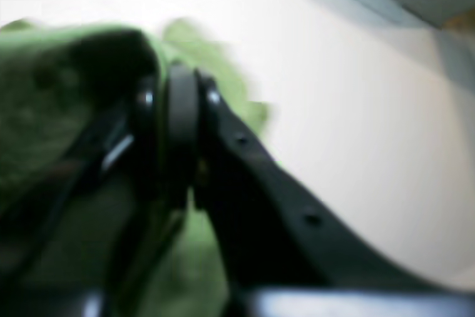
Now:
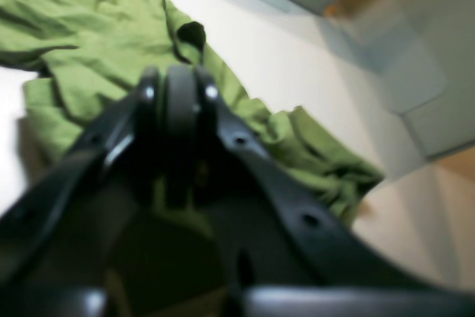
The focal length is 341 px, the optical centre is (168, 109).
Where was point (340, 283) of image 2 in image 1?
on the gripper
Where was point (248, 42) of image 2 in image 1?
[348, 58]
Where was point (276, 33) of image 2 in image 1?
[381, 48]
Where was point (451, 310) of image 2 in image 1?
on the gripper
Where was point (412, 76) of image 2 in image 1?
out of view
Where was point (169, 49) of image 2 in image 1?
hidden
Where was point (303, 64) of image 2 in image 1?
[409, 89]
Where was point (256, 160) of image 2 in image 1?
on the gripper
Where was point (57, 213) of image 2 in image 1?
on the gripper
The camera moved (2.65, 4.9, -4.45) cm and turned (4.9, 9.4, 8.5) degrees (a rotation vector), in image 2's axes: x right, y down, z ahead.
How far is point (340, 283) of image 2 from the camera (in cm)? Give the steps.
Match in image 1: it moves with the camera, so can't triangulate
Depth ~ 4.9 cm
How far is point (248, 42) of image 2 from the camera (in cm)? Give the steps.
Match in image 1: (348, 58)
Lens distortion: small
Corrected for the turn = (348, 58) rotated by (-4.9, -9.4, -8.5) degrees = (274, 70)
Shift in y = 70 - 42 = 28 px
Pixels from centre = 70 - 109 = -39 px
Depth = (focal length * move down - pixels from centre * move ahead) / shift = (341 * 4.9 - (-39) * (-4.45)) / 28 = (1670.9 - 173.55) / 28 = 1497.35 / 28 = 53.5 cm
